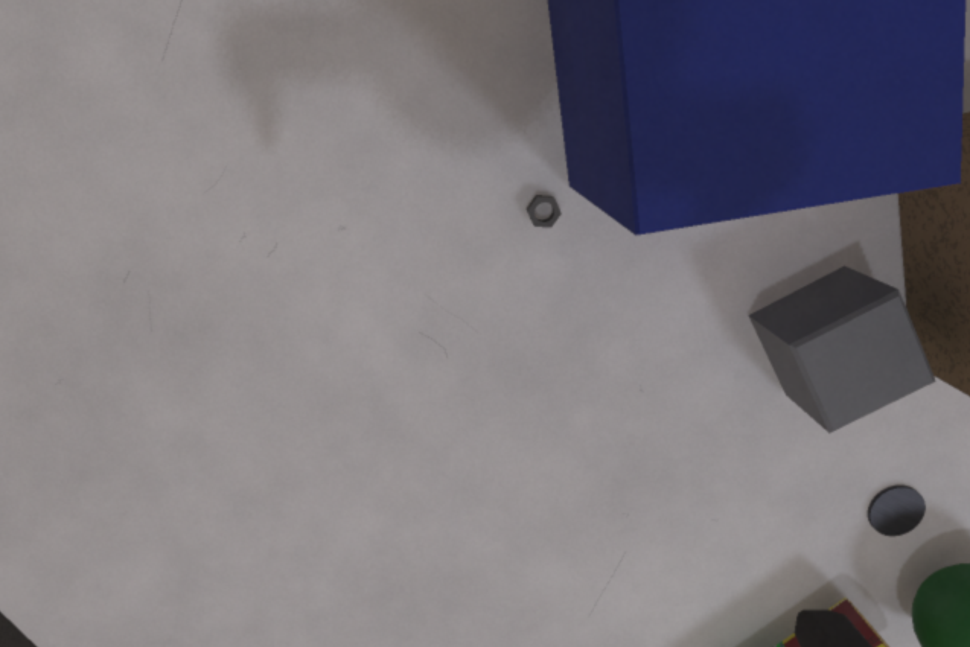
TCP approach distance the box near 756,57: 0.086 metres.
TCP approach distance the coin: 0.169 metres.
TCP approach distance the block near 842,347: 0.139 metres.
